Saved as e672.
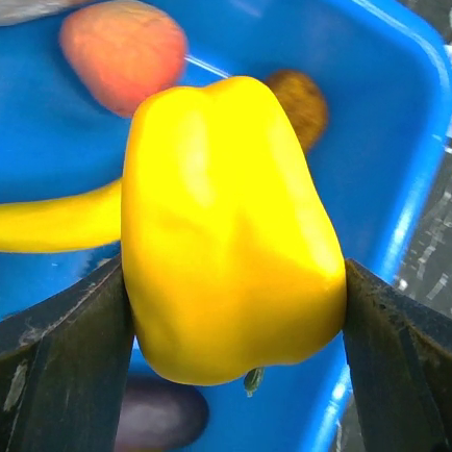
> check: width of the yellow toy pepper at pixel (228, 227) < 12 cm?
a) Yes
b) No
a)
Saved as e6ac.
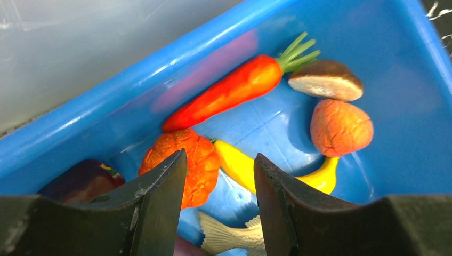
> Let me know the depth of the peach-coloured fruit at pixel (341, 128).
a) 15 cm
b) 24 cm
b)
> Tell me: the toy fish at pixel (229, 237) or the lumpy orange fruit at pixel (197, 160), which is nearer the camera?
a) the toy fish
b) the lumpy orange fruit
b)
